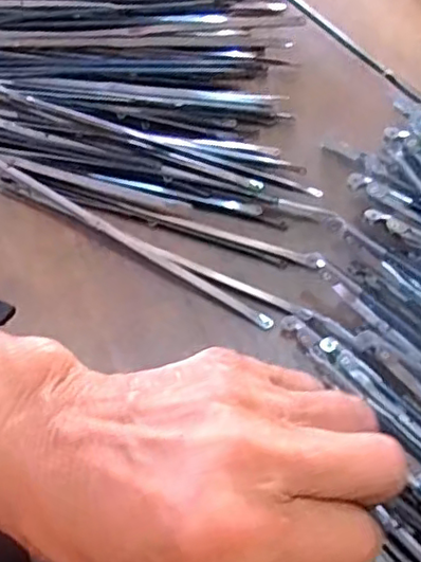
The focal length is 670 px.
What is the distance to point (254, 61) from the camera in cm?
36.6

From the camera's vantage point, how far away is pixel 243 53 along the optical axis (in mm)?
368

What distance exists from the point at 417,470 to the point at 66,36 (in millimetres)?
283

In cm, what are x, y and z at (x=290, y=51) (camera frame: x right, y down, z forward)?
(4.3, -12.5, 37.0)

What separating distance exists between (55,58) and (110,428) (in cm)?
23.1

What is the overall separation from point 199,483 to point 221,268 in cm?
13.7

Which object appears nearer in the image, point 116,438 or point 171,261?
point 116,438

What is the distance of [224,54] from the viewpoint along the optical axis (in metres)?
0.366

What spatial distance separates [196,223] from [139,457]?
0.146 metres

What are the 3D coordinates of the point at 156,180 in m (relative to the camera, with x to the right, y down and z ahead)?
(-0.026, -0.048, 0.325)

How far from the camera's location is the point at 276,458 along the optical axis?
18.9cm

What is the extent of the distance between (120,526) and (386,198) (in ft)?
0.541

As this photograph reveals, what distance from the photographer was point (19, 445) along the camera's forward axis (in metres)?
0.206

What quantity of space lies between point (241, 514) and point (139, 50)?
0.890 ft

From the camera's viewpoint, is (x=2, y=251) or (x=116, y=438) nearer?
(x=116, y=438)

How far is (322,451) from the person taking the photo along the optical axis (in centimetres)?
19.5

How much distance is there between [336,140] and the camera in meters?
0.337

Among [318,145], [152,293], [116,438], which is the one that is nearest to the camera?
[116,438]

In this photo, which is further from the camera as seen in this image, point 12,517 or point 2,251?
point 2,251

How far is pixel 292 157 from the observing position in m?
0.334

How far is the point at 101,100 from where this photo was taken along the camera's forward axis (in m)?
0.349

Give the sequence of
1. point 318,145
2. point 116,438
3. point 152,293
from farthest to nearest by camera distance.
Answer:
point 318,145, point 152,293, point 116,438

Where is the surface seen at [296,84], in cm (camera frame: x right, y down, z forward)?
(4.6, -10.4, 36.1)
